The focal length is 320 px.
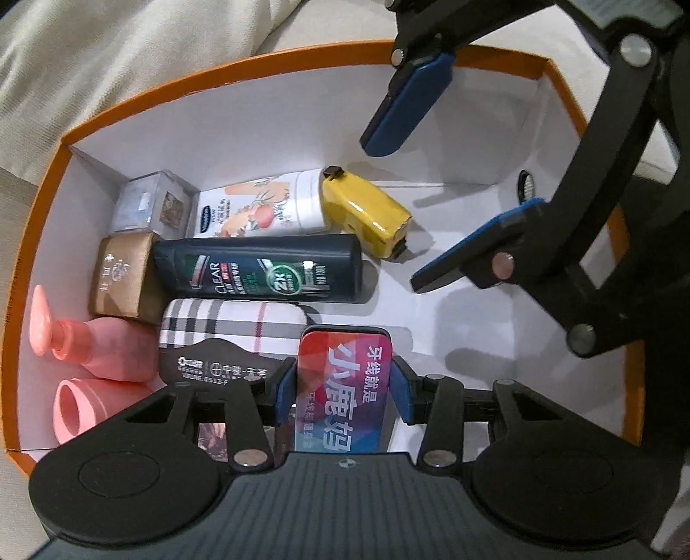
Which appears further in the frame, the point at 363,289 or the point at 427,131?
the point at 363,289

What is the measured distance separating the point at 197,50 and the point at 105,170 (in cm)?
15.3

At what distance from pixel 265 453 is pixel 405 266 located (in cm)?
14.2

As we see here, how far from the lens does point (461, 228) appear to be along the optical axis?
7.19 inches

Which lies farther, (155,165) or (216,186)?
(216,186)

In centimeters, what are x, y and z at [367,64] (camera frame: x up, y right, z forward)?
(9.5, 1.0, 11.5)

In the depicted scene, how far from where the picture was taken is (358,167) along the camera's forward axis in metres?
0.192

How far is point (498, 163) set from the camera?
0.166 meters

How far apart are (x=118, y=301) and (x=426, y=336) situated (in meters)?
0.197

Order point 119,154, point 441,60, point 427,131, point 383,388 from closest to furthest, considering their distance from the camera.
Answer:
point 441,60 → point 383,388 → point 427,131 → point 119,154

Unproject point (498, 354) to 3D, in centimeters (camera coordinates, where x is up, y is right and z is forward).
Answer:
(-3.8, 8.5, 16.2)

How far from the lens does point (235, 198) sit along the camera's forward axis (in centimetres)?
21.3

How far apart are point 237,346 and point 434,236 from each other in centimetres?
13.2

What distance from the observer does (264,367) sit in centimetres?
17.2

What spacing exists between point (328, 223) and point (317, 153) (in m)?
0.044

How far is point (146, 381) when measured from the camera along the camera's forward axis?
0.194m

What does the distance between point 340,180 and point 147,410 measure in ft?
0.513

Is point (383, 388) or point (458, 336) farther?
point (458, 336)

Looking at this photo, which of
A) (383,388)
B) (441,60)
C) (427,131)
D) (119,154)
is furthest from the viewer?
(119,154)

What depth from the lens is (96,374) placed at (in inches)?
6.46

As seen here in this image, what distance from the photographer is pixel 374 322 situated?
181mm

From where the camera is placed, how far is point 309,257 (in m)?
0.165

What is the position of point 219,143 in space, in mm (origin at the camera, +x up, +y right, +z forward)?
(88, -77, 174)
